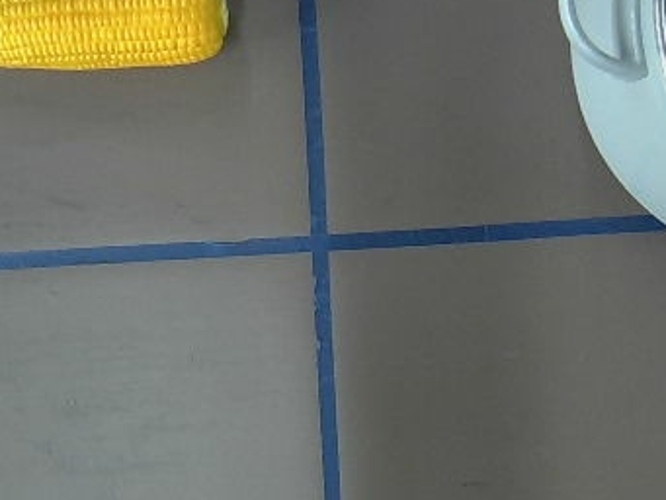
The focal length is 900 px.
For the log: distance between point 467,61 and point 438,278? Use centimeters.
Estimated: 12.4 centimeters.

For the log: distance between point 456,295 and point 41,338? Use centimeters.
Estimated: 24.3 centimeters.

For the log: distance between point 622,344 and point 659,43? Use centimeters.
Estimated: 20.1 centimeters.

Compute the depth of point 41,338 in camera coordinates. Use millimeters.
523 millimeters, roughly.

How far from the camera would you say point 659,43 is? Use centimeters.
That's 39.9 centimeters.

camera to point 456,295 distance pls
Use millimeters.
It's about 530 millimeters away.

